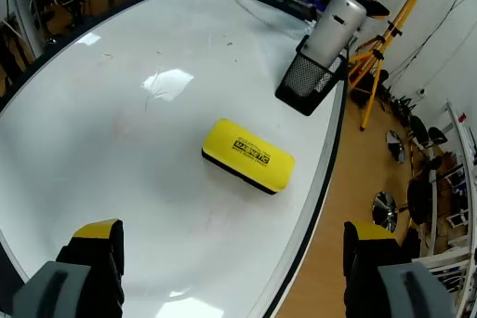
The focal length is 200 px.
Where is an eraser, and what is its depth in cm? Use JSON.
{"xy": [246, 155], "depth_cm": 22.5}
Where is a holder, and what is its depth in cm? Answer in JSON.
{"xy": [309, 78], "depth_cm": 26.2}
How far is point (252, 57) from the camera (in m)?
0.362
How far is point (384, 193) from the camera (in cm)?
120.9
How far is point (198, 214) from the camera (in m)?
0.208
